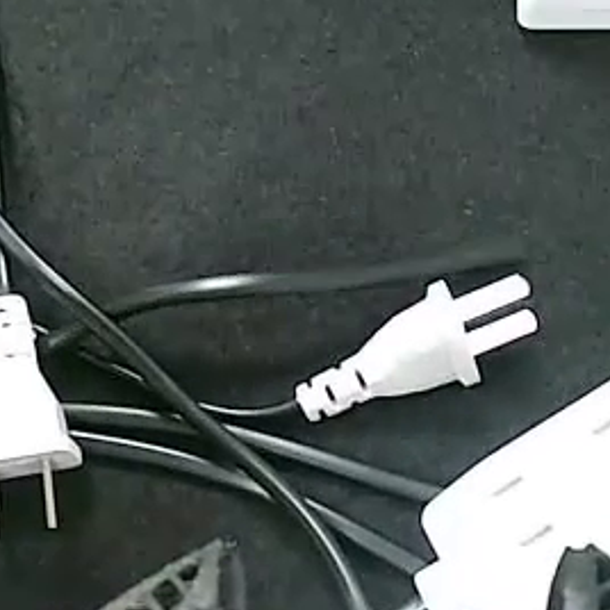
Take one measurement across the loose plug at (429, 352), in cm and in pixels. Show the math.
Actual size ~ 4.3 cm
Opposite edges: (361, 404), (524, 280)
Apparent size = sqrt((524 - 361)**2 + (404 - 280)**2) = 205 px
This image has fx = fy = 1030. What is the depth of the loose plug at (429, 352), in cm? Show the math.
Distance from the camera = focal length * actual size / apparent size = 1030 * 4.3 / 205 = 21.6 cm
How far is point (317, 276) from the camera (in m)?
0.236
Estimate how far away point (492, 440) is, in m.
0.221
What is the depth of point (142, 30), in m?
0.265
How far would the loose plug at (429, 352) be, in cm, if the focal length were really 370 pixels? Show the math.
Distance from the camera = focal length * actual size / apparent size = 370 * 4.3 / 205 = 7.8 cm
